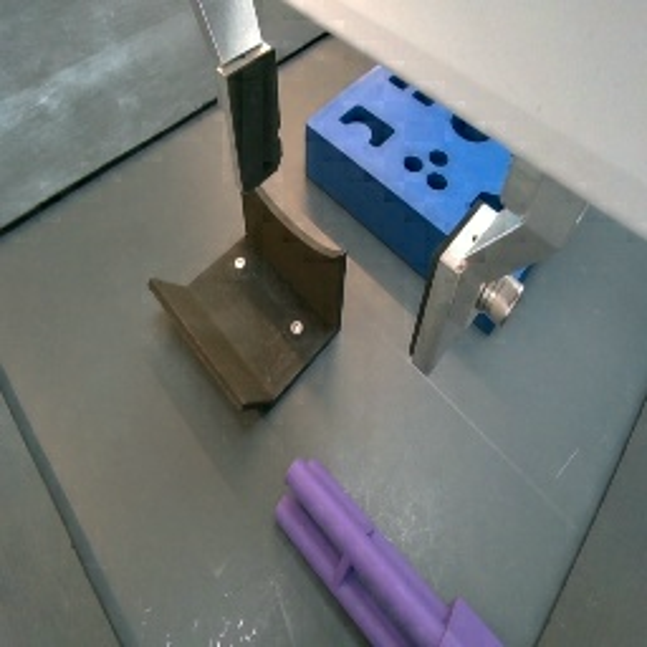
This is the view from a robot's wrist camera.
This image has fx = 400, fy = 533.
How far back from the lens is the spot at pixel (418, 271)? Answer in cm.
Around 37.3 centimetres.
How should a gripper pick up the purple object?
Grip it across its tubes
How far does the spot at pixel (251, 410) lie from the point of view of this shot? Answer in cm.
Around 30.8 centimetres.
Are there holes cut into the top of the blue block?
Yes, several
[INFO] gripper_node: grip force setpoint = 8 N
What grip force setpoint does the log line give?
The log gives a grip force setpoint of 8 N.
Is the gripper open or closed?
The gripper is open.
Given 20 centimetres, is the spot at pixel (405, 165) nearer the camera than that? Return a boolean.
False
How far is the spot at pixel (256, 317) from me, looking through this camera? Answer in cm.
Around 34.0 centimetres.
